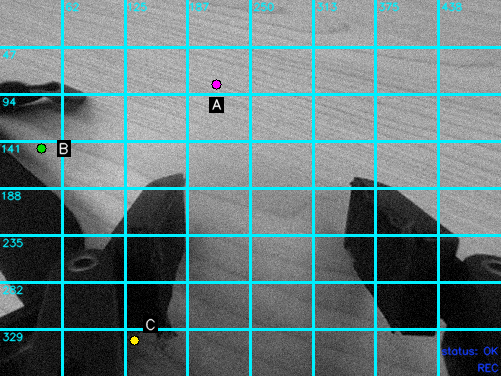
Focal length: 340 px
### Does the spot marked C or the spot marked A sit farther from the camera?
the spot marked A

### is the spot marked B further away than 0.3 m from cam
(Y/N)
N

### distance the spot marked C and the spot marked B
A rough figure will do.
0.08 m

